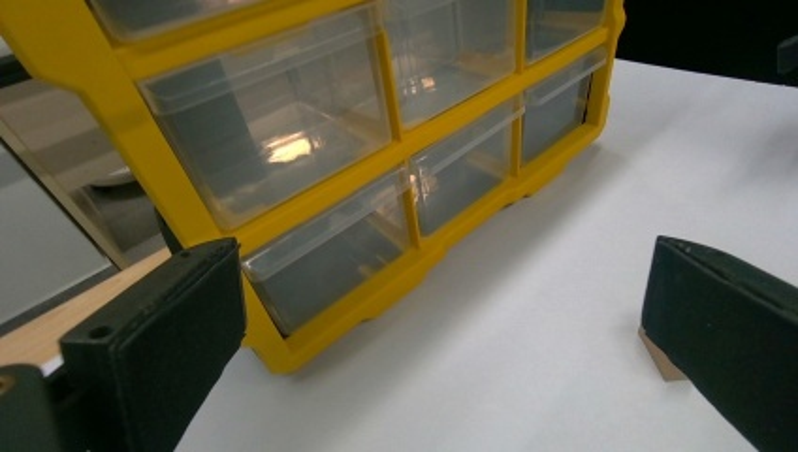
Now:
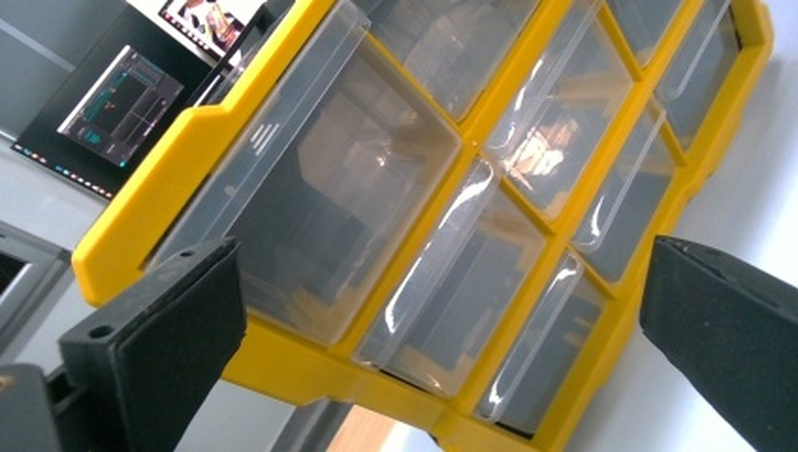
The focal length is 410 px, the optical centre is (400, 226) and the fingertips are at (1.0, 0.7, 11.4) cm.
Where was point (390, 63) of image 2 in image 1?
out of view
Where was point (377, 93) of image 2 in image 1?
out of view
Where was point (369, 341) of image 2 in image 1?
[167, 79]
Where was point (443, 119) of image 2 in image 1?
out of view
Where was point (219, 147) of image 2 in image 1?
out of view
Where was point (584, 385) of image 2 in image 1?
[355, 309]
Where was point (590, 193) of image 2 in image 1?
[443, 130]
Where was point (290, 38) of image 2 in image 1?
out of view
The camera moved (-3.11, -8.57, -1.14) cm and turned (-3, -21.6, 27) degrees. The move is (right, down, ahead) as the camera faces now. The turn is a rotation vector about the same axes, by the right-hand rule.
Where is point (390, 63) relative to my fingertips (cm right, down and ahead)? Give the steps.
Match in image 1: out of view, so can't triangulate
Depth by eye: about 17.1 cm
Right of the camera = (x - centre x) * depth / focal length = (390 - 400) * 17.1 / 410 = -0.4 cm
Down from the camera = (y - centre y) * depth / focal length = (63 - 226) * 17.1 / 410 = -6.8 cm
From the fingertips = (right, down, depth) - fingertips = (-0.4, -6.8, 17.1) - (1.0, 0.7, 11.4) = (-1.4, -7.5, 5.7) cm
Between the fingers? no
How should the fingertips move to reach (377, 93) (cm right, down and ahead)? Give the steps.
Match in image 1: out of view, so can't triangulate
Depth by eye: about 17.1 cm
Right of the camera = (x - centre x) * depth / focal length = (377 - 400) * 17.1 / 410 = -1.0 cm
Down from the camera = (y - centre y) * depth / focal length = (93 - 226) * 17.1 / 410 = -5.5 cm
From the fingertips = (right, down, depth) - fingertips = (-1.0, -5.5, 17.1) - (1.0, 0.7, 11.4) = (-2.0, -6.2, 5.7) cm
Between the fingers? no
